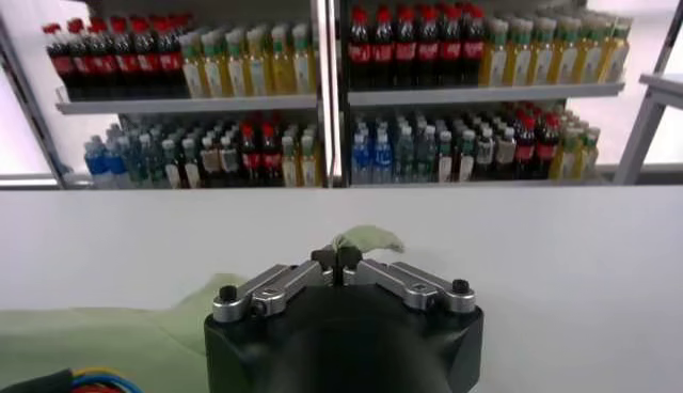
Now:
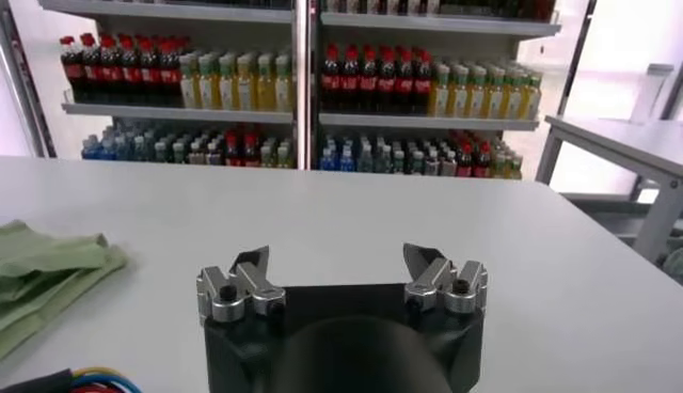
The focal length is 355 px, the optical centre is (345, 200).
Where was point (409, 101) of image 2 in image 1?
[457, 70]
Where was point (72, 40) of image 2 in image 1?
[57, 27]
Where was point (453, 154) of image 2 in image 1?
[511, 131]
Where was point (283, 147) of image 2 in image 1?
[307, 136]
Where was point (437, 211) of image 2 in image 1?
[586, 266]
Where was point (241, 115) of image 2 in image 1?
[257, 102]
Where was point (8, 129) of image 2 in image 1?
[19, 133]
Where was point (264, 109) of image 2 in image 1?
[282, 92]
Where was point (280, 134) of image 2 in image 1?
[303, 119]
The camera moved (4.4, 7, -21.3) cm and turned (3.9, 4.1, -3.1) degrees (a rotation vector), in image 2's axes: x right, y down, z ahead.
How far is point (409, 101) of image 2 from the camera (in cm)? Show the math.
Match in image 1: (457, 70)
Lens distortion: small
Corrected for the turn = (457, 70) rotated by (-3.9, -4.1, 3.1) degrees = (433, 104)
Parallax in x = 433 - 409 = 24 px
Pixels from centre = 433 - 345 = 88 px
Depth = (focal length * move right - pixels from centre * move ahead) / parallax = (355 * 4.4 - 88 * (-21.3)) / 24 = (1562 - (-1874.4)) / 24 = 3436.4 / 24 = 143.2 cm
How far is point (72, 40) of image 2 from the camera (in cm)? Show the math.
Match in image 1: (57, 27)
Lens distortion: small
Corrected for the turn = (57, 27) rotated by (-3.9, -4.1, 3.1) degrees = (33, 30)
Parallax in x = 33 - 72 = -39 px
Pixels from centre = 33 - 345 = -312 px
Depth = (focal length * move right - pixels from centre * move ahead) / parallax = (355 * 4.4 - (-312) * (-21.3)) / (-39) = (1562 - 6645.6) / (-39) = -5083.6 / (-39) = 130.3 cm
